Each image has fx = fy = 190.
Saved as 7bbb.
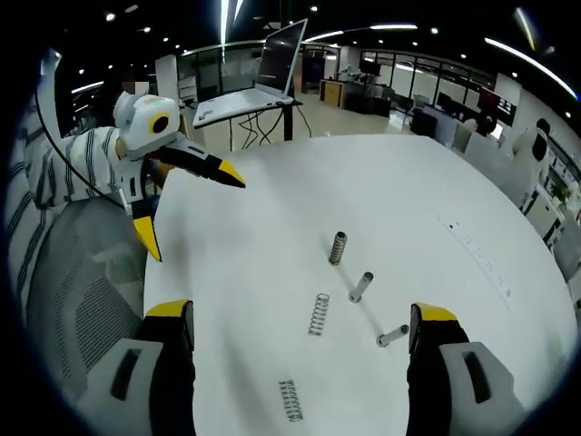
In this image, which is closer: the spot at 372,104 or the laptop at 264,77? The laptop at 264,77
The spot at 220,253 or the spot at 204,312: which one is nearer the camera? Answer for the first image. The spot at 204,312
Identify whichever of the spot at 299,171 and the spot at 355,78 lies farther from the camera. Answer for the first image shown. The spot at 355,78
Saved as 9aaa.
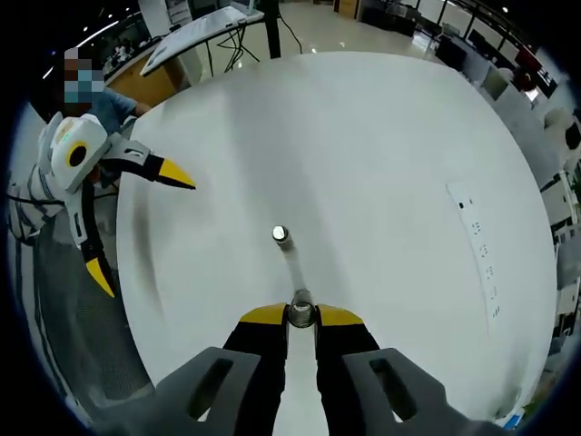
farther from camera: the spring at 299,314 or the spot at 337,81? The spot at 337,81
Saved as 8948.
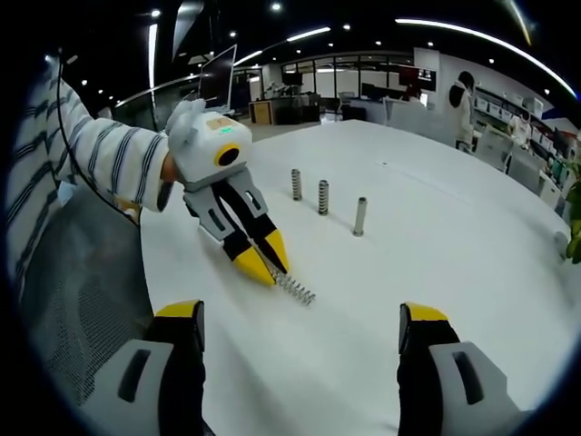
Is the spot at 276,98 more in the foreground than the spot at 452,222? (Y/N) N
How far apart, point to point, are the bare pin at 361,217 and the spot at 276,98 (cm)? 519.8 cm
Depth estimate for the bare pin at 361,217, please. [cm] 25.0 cm
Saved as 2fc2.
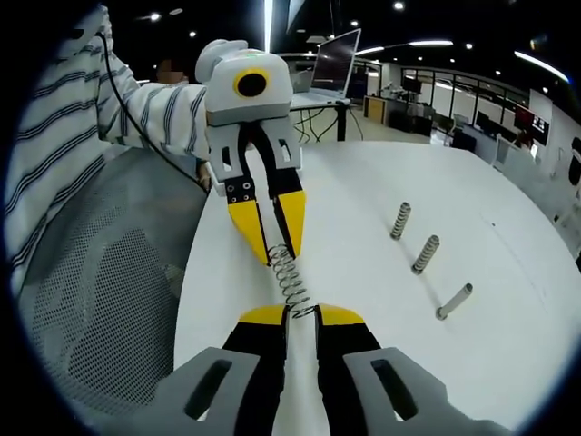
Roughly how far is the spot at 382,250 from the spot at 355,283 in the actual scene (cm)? 6.8 cm
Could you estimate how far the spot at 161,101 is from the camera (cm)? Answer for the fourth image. 18.9 cm
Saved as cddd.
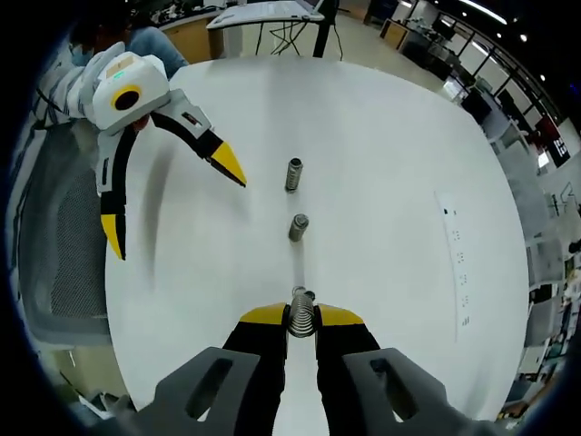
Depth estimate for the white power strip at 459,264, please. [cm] 25.2 cm
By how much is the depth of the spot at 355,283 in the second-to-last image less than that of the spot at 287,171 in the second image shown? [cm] 4.1 cm
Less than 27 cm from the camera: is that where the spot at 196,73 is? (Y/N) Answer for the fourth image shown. Y
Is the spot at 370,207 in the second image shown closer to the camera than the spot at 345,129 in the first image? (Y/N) Y
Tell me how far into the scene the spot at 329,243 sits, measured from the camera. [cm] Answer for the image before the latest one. 25.4 cm
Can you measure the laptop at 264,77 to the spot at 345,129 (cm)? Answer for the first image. 287.3 cm
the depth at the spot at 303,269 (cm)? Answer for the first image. 25.9 cm
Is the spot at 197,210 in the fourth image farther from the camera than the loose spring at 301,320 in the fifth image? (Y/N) Y
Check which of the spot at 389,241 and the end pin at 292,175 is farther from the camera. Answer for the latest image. The spot at 389,241
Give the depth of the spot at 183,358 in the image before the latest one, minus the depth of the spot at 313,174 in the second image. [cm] -11.0 cm
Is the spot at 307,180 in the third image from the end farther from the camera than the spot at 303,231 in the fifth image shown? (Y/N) Y
